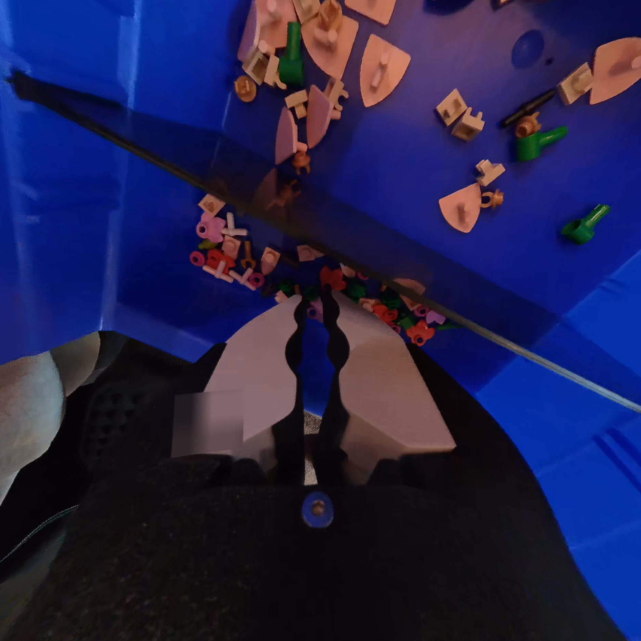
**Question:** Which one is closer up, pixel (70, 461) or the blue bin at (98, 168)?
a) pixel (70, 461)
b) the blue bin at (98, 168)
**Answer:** b

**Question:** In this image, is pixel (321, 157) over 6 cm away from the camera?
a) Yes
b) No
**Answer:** a

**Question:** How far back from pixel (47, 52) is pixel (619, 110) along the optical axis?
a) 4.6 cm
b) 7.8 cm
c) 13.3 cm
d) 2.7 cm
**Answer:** a

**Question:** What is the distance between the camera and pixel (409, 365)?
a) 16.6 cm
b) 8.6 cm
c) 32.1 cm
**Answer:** b

